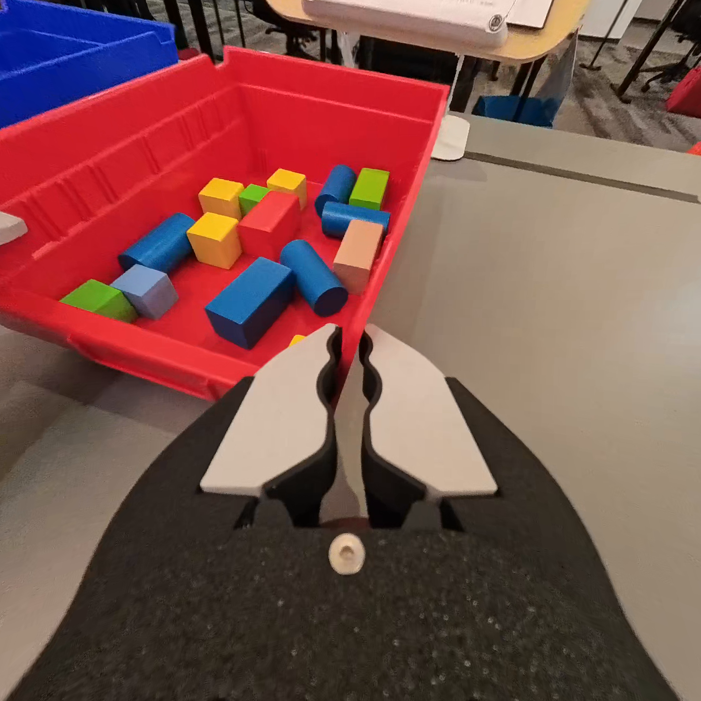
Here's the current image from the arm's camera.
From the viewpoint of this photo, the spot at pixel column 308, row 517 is 15.3 cm away.
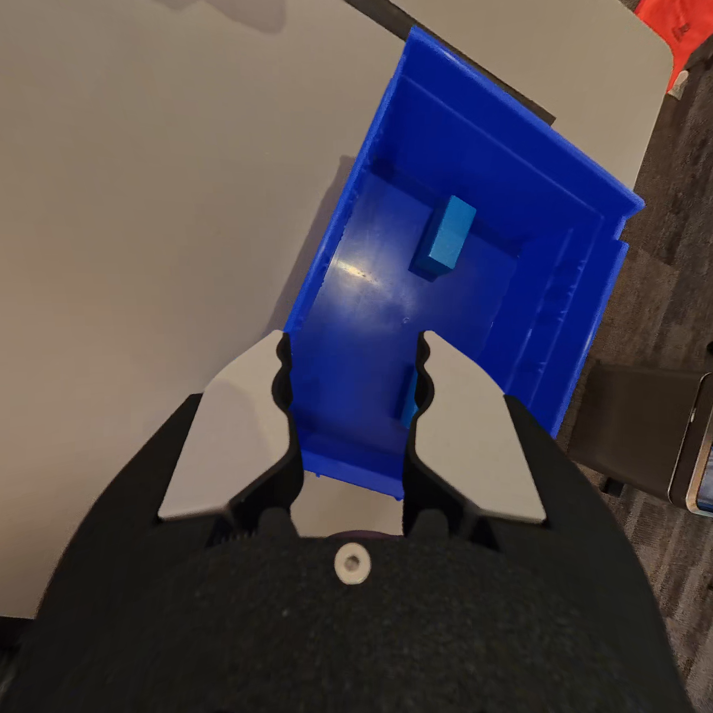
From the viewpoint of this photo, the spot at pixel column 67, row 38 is 21.9 cm away.
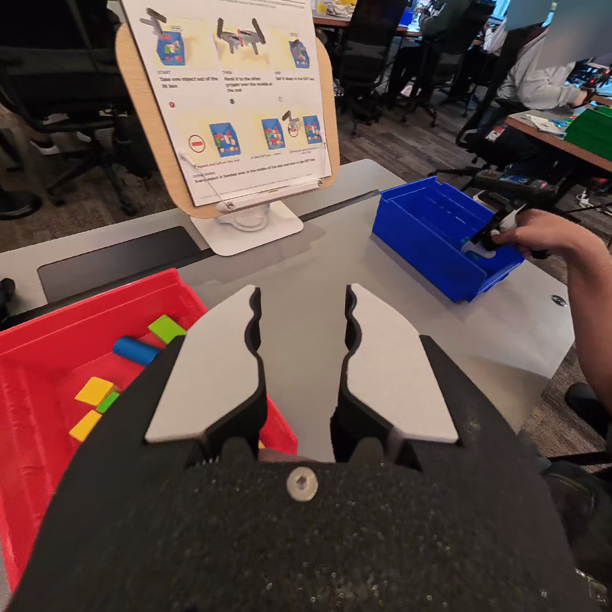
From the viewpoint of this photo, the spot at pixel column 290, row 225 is 61.3 cm away.
